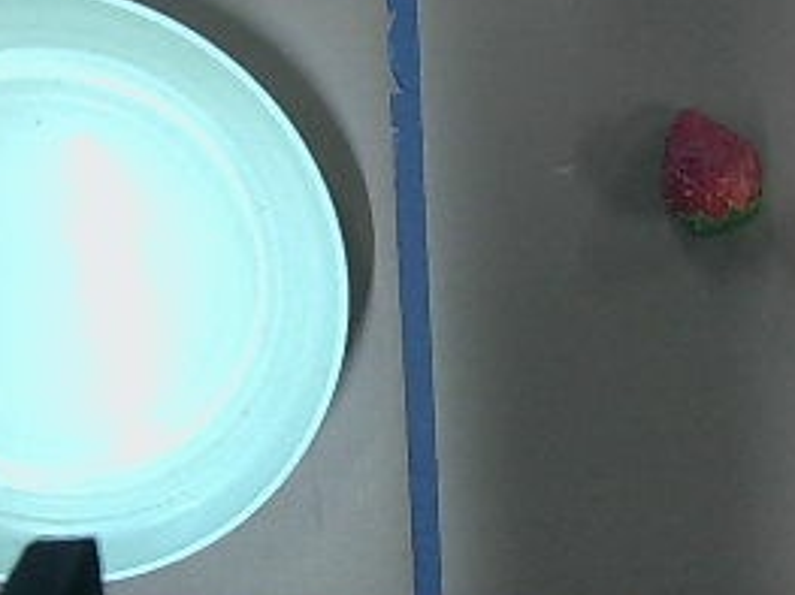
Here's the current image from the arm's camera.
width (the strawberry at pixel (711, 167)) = 29 mm
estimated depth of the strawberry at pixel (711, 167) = 431 mm
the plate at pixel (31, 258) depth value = 460 mm
